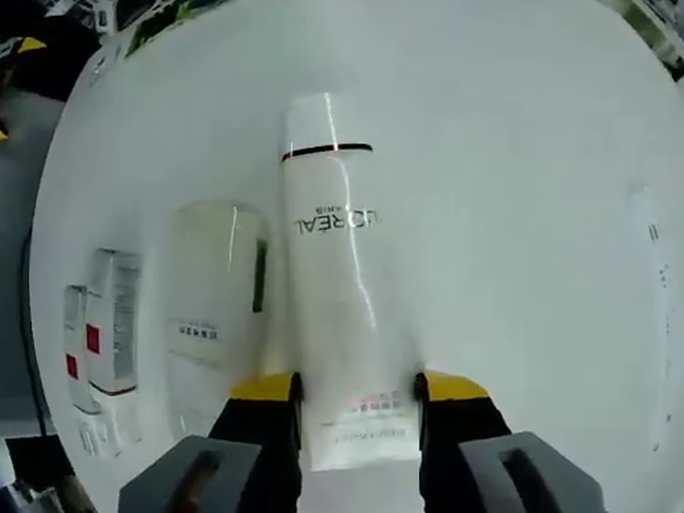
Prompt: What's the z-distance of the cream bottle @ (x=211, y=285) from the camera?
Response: 99 millimeters

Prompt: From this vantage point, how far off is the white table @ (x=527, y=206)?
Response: 130 millimeters

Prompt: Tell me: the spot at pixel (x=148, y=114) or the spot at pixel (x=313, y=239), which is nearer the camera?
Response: the spot at pixel (x=313, y=239)

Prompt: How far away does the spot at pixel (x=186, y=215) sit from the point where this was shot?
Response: 109 millimeters

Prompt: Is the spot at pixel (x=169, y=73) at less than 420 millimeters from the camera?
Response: yep

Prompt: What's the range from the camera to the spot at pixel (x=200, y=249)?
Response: 103 millimeters

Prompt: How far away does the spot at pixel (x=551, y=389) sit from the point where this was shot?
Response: 111 millimeters

